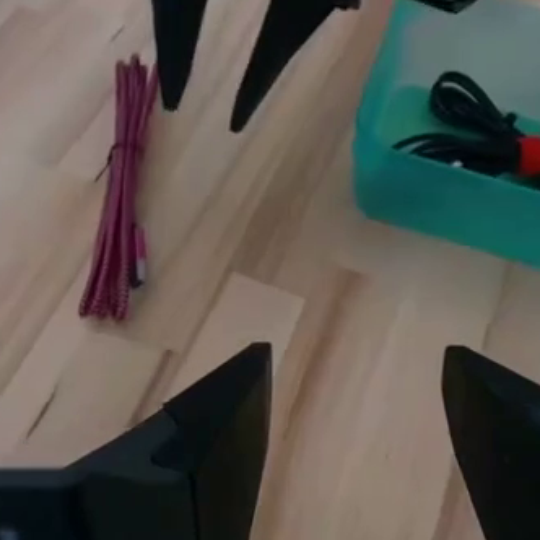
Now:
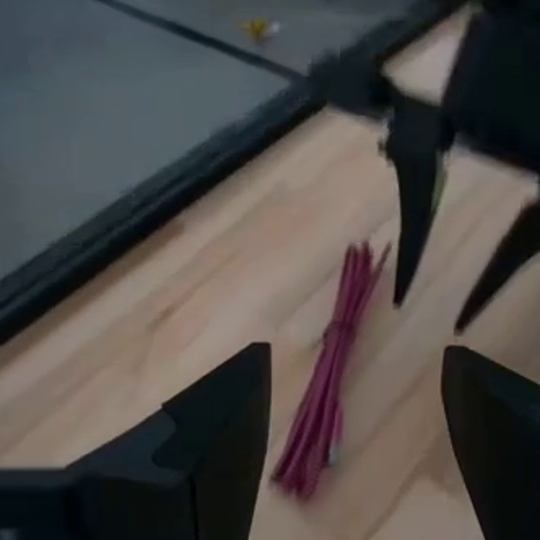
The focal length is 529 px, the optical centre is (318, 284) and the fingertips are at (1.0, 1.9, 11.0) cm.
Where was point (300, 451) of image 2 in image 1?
[103, 279]
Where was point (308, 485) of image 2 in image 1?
[120, 307]
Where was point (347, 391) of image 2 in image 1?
[144, 208]
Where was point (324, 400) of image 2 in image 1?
[120, 224]
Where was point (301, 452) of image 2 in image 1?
[105, 280]
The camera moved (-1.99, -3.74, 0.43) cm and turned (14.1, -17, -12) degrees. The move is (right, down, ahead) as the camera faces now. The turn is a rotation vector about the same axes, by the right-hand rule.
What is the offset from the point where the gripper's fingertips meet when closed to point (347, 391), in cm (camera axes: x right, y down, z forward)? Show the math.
Match in image 1: (144, 208)
Lens distortion: small
With the camera's turn undone = (144, 208) rotated by (-14.1, 17, 12) degrees = (312, 323)
Parallax in y = 323 - 391 = -68 px
Pixels from centre = 323 - 284 = 39 px
Depth = (focal length * move down - pixels from centre * move ahead) / parallax = (529 * (-3.74) - 39 * 0.43) / (-68) = (-1978.46 - 16.77) / (-68) = -1995.23 / (-68) = 29.3 cm
Right of the camera = (x - centre x) * depth / focal length = (347 - 318) * 29.3 / 529 = 1.6 cm
Down from the camera = (y - centre y) * depth / focal length = (391 - 284) * 29.3 / 529 = 5.9 cm
Offset = (right, down, depth) - fingertips = (1.6, 5.9, 29.3) - (1.0, 1.9, 11.0) = (0.6, 4.0, 18.3) cm
Is that point where the fingertips would close? no
